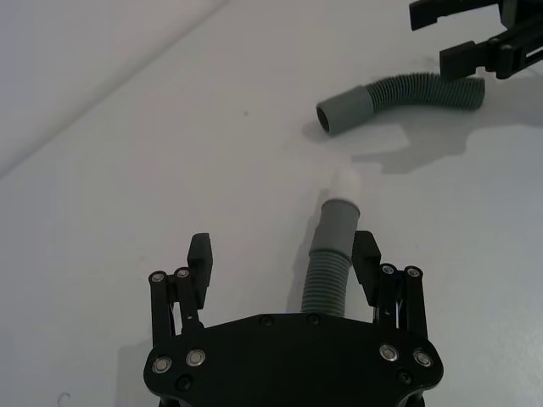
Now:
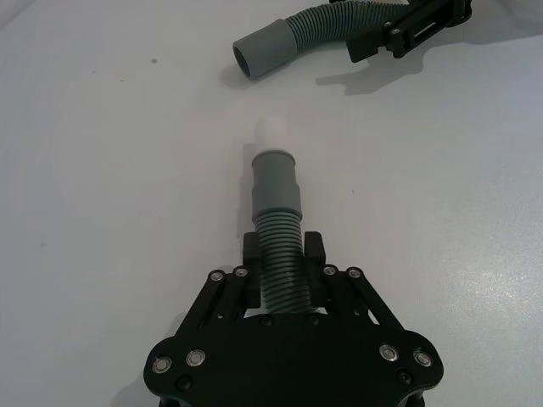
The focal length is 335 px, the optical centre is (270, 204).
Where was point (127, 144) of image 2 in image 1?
[221, 183]
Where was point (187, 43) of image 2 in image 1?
[275, 100]
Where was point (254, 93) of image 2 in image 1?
[332, 147]
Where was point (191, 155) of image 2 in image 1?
[273, 197]
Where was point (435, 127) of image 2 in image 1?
[507, 190]
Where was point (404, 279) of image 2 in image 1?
[467, 334]
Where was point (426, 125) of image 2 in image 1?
[497, 188]
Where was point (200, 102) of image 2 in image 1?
[284, 151]
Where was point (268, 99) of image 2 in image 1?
[344, 153]
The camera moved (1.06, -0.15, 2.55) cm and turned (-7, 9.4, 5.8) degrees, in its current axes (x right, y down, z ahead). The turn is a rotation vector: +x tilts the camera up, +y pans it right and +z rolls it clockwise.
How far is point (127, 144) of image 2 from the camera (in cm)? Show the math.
In image 1: (221, 183)
Lens distortion: small
With the camera's turn undone = (221, 183) rotated by (7, -9.4, -5.8) degrees = (158, 148)
Parallax in x = 158 - 127 = 31 px
Pixels from centre = 158 - 270 = -112 px
Depth = (focal length * move right - pixels from centre * move ahead) / parallax = (335 * 1.06 - (-112) * 2.55) / 31 = (355.1 - (-285.6)) / 31 = 640.7 / 31 = 20.7 cm
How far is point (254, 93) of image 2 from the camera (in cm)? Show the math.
In image 1: (332, 147)
Lens distortion: small
With the camera's turn undone = (332, 147) rotated by (7, -9.4, -5.8) degrees = (269, 102)
Parallax in x = 269 - 254 = 15 px
Pixels from centre = 269 - 270 = -1 px
Depth = (focal length * move right - pixels from centre * move ahead) / parallax = (335 * 1.06 - (-1) * 2.55) / 15 = (355.1 - (-2.55)) / 15 = 357.65 / 15 = 23.8 cm
